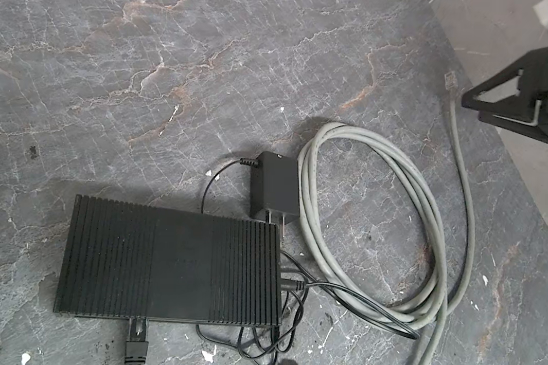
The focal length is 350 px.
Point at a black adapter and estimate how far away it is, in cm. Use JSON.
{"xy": [275, 196], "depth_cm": 27.7}
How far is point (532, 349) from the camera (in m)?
0.377
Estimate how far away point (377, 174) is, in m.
0.371
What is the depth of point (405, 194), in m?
0.380
